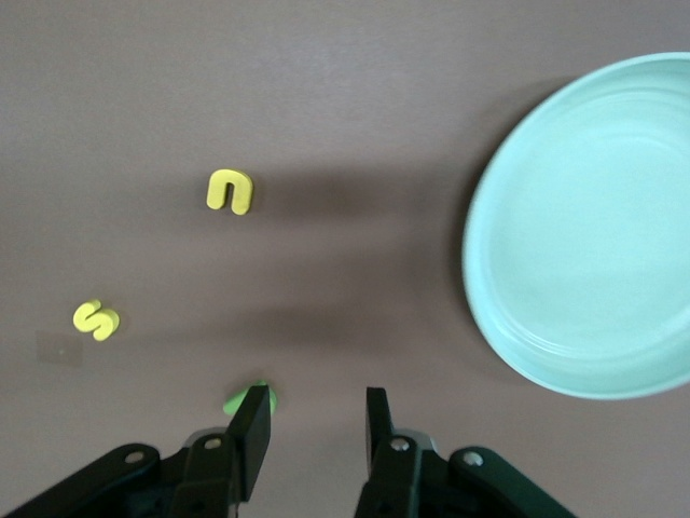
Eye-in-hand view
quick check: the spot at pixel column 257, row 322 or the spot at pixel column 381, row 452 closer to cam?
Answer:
The spot at pixel column 381, row 452.
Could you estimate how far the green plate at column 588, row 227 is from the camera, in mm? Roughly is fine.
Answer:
About 252mm.
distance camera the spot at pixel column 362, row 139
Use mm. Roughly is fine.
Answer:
About 240mm.
